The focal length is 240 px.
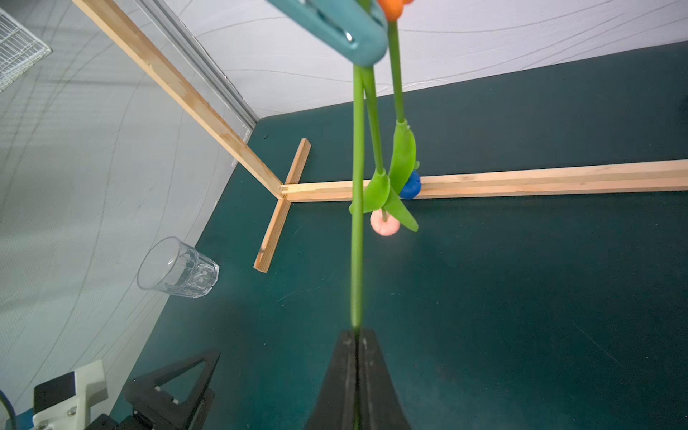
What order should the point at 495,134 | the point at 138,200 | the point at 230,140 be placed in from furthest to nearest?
the point at 138,200 > the point at 495,134 > the point at 230,140

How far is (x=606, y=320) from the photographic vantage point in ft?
0.789

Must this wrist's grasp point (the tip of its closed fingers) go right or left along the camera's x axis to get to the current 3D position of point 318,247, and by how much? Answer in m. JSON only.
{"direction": "left", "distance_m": 0.052}

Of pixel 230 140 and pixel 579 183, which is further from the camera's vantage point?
pixel 230 140

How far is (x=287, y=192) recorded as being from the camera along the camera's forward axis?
454mm

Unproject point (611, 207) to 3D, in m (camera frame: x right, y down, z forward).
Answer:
(0.313, -0.003, 0.287)

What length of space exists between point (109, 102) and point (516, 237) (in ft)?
2.236

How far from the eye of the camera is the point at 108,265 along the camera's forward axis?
0.433m

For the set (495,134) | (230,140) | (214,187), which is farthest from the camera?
(214,187)

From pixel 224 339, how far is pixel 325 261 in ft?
0.653

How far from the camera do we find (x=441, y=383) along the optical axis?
0.858 feet

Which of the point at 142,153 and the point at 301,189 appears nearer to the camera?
the point at 301,189

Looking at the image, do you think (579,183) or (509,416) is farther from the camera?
(579,183)

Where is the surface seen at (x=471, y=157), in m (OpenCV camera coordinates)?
(0.196, -0.079, 0.390)

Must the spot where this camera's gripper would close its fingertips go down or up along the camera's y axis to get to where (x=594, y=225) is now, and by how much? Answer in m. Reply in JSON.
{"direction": "up", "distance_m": 0.034}

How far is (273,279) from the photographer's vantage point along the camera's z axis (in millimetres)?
409

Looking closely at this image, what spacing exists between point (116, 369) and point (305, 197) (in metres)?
0.459

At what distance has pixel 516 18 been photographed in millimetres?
396

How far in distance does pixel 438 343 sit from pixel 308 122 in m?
0.521

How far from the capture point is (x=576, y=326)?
24.6 centimetres

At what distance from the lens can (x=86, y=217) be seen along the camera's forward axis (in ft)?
1.329

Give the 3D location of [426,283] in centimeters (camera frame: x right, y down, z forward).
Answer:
(10.2, 9.0, 31.9)

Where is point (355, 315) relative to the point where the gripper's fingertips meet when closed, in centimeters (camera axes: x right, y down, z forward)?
(0.2, -1.0, 0.4)

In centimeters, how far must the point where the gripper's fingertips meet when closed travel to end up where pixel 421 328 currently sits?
23.4

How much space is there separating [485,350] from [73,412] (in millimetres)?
393

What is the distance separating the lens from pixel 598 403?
21.6 centimetres

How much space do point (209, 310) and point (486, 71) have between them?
66.1cm
